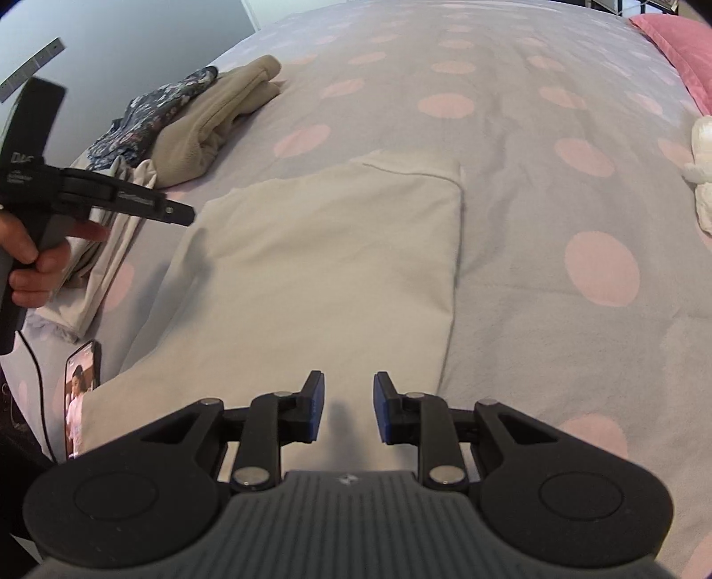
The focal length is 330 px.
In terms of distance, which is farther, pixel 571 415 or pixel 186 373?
pixel 186 373

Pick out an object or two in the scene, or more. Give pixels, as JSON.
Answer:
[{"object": "phone", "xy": [80, 392]}]

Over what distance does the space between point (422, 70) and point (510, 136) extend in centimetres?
24.7

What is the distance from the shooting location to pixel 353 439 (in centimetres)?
19.5

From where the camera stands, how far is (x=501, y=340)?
20.4 cm

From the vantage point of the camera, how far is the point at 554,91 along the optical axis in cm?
35.7

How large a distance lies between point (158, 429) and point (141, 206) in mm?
177

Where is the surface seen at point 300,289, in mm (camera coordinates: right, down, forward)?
(-41, -12, 261)

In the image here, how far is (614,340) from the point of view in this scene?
0.182m

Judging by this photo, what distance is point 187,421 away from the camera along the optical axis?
8.0 centimetres

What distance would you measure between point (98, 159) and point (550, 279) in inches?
25.42

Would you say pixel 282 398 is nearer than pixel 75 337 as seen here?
Yes

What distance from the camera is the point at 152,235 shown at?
1.172 feet

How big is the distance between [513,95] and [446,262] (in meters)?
0.328

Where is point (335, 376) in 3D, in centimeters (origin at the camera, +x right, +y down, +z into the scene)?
(-1.1, 4.7, 21.9)

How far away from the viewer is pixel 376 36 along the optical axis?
1.953 ft

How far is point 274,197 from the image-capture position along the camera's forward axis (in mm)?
314

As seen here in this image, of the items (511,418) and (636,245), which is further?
(636,245)
